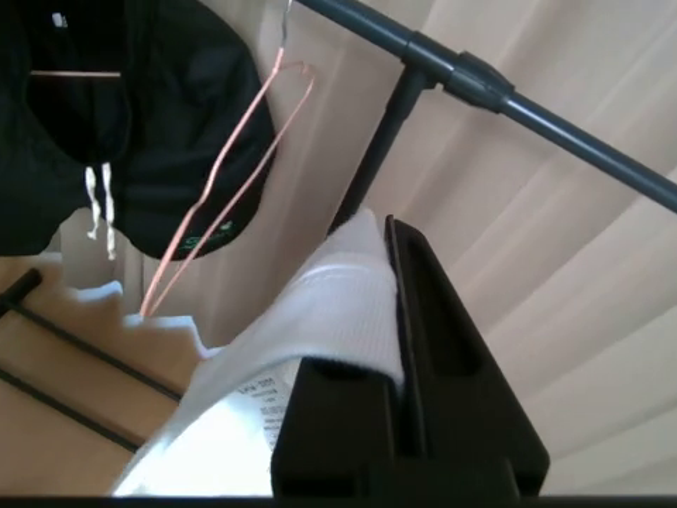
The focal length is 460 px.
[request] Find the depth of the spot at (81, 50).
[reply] 50.7 centimeters
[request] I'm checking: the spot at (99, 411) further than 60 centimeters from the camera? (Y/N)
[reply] Y
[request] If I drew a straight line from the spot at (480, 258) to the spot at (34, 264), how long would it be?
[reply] 128.2 centimeters
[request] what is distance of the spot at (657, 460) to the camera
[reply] 100.8 centimeters
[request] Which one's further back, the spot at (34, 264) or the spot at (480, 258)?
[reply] the spot at (34, 264)
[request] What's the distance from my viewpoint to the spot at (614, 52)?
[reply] 52.7 centimeters
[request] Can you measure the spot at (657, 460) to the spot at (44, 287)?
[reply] 166.0 centimeters
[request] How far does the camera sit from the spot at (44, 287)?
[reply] 134.2 centimeters
